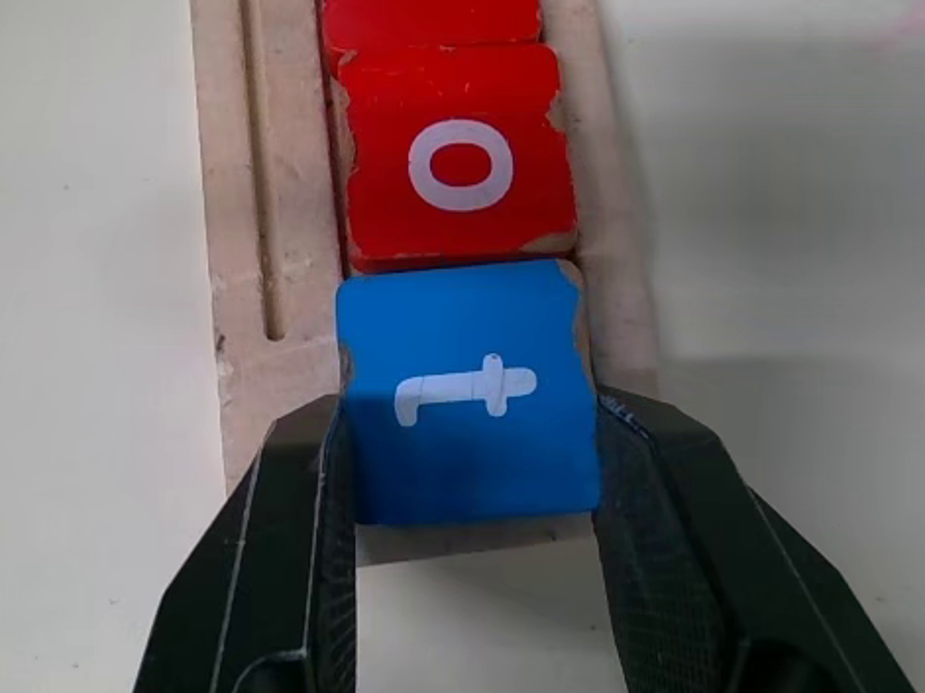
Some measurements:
Input: How wide is the blue block at (468, 383), for grasping purposes, in cm? No need to be exact. Return JSON.
Output: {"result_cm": 3}
Input: how far is it the red block at (458, 177) to the blue block at (468, 383)
(Unit: cm) No need to be exact. Return JSON.
Output: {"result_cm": 3}
Input: Work out how far the blue block at (468, 383) is from the camera's viewpoint. (Unit: cm) No need to be exact. Return JSON.
Output: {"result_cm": 9}
